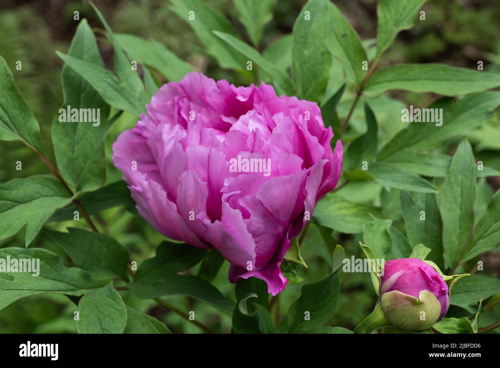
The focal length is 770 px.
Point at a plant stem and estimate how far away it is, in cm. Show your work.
Location: (69, 190)
Opposite edges: (30, 146), (98, 231)
Apparent size = √((98 - 30)² + (231 - 146)²) = 109 px
Real size ≈ 7.0 cm
Distance from the camera = focal length × real size / apparent size = 770 × 7.0 / 109 = 49.4 cm
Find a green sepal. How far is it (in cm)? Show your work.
Location: (373, 271)
Opposite edges: (360, 241), (378, 294)
Apparent size = √((378 - 360)² + (294 - 241)²) = 56 px
Real size ≈ 3.1 cm
Distance from the camera = focal length × real size / apparent size = 770 × 3.1 / 56 = 42.6 cm
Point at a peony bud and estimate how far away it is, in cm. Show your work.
Location: (410, 296)
Opposite edges: (354, 330), (467, 274)
Apparent size = √((467 - 354)² + (330 - 274)²) = 126 px
Real size ≈ 6.7 cm
Distance from the camera = focal length × real size / apparent size = 770 × 6.7 / 126 = 40.9 cm
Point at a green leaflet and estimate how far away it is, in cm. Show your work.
Location: (81, 133)
Opposite edges: (81, 190), (83, 20)
Apparent size = √((83 - 81)² + (190 - 20)²) = 170 px
Real size ≈ 11.0 cm
Distance from the camera = focal length × real size / apparent size = 770 × 11.0 / 170 = 49.8 cm
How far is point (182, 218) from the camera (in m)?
0.427
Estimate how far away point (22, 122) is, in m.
0.497
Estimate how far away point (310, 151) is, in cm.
42.8
